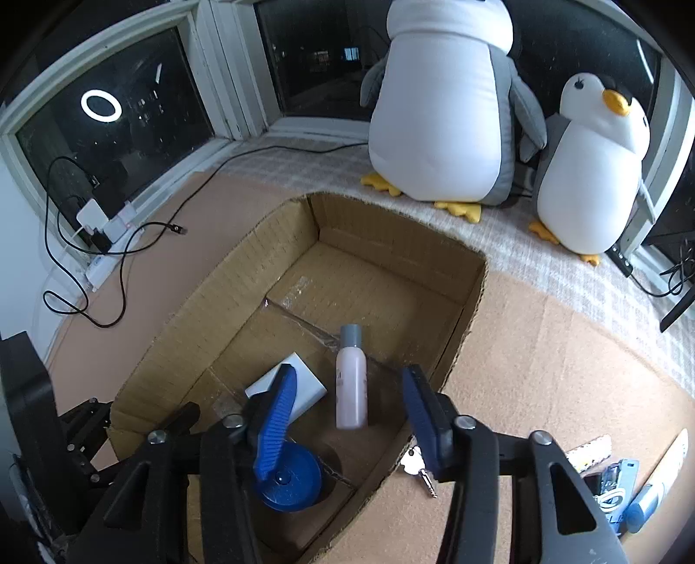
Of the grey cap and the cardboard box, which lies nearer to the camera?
Of the grey cap and the cardboard box, the one in front from the camera's view is the grey cap.
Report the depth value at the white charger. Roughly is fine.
Relative to the camera, the white charger sits at a depth of 16 cm.
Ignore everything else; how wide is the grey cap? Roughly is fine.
From the image, the width of the grey cap is estimated at 2 cm.
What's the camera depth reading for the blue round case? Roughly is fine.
Seen from the camera, the blue round case lies at a depth of 14 cm.
